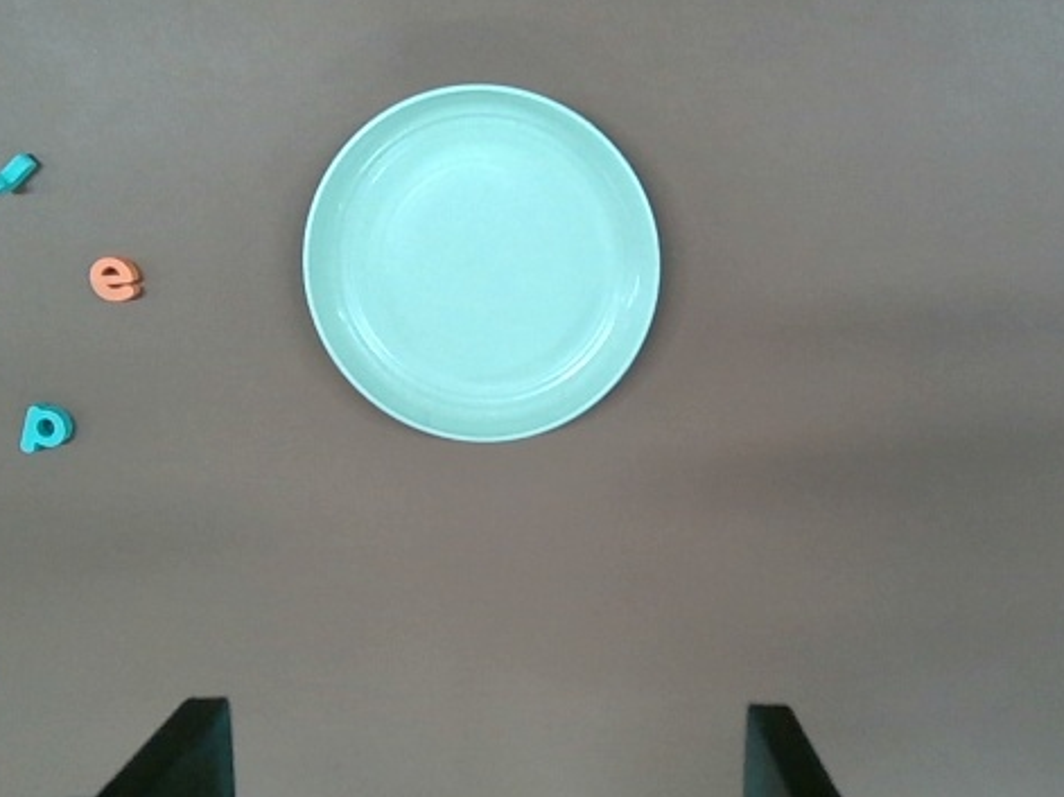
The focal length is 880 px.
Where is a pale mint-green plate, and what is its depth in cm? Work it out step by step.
Position in the image: (482, 244)
Edge pixels: (355, 136), (609, 390)
Size in the image = sqrt((609 - 355)^2 + (390 - 136)^2) = 359 px
Physical size: about 19.8 cm
Depth = focal length * physical size / size in the image = 880 * 19.8 / 359 = 48.5 cm
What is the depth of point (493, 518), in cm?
55.7
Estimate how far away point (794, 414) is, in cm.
53.9
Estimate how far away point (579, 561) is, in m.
0.566
